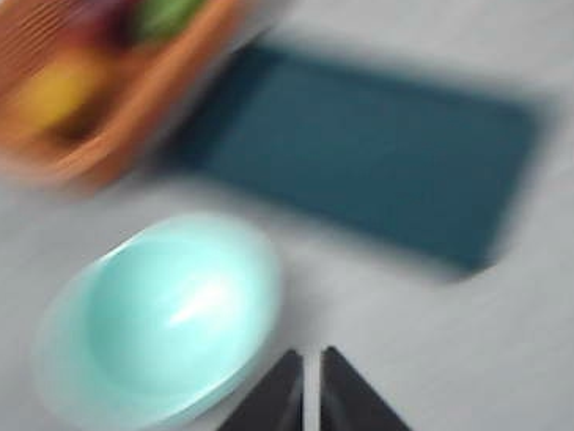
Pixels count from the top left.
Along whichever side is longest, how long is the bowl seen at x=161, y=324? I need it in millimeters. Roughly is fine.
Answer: 172 mm
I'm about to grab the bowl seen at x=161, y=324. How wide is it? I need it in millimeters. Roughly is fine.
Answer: 113 mm
